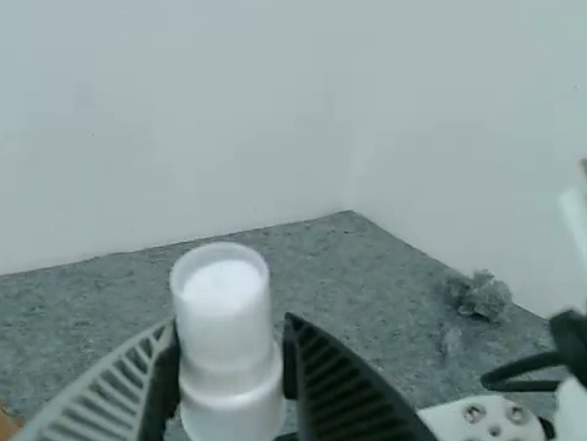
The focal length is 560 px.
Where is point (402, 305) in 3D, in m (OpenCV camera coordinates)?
(0.133, 0.104, 0.701)

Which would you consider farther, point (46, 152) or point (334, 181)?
point (334, 181)

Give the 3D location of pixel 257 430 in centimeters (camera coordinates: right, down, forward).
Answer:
(-0.8, 4.7, 12.6)

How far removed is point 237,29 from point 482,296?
0.435m

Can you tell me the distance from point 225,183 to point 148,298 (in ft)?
0.732

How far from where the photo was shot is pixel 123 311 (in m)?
0.560

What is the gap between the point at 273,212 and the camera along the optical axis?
84.3 cm

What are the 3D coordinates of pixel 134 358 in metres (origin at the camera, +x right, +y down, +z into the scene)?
(-0.030, 0.027, 0.106)

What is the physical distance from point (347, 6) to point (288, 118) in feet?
0.525

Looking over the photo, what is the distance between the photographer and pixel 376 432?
0.087 metres

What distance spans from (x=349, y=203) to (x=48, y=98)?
1.766ft

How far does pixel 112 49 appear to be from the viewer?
0.574 metres

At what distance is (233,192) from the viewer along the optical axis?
2.532 ft

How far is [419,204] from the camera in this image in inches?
33.91

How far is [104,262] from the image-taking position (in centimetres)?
62.8

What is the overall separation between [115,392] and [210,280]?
29 millimetres

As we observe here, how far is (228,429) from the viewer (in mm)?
122

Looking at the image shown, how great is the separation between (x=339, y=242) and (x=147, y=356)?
2.314ft

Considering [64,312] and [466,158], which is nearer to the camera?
[64,312]

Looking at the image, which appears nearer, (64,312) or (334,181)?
(64,312)

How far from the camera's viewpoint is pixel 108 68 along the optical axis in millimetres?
580
